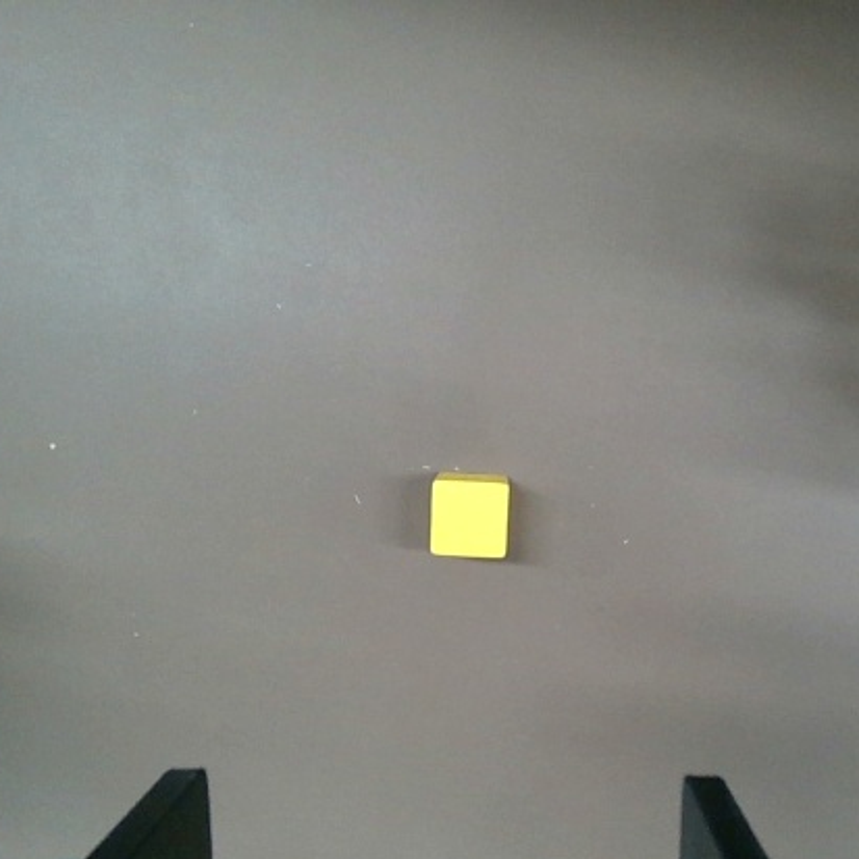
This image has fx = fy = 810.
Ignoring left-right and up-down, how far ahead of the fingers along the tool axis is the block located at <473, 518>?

approximately 366 millimeters

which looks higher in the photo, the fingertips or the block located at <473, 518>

the block located at <473, 518>

